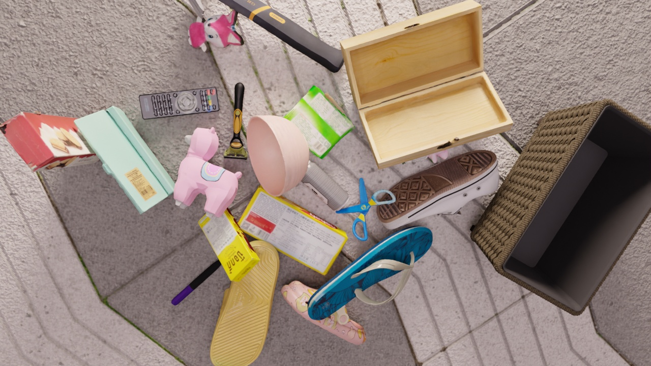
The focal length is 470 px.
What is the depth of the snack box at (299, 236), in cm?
91.0
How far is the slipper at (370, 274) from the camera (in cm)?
86.6
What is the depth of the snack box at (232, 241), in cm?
86.6
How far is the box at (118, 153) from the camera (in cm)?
82.4
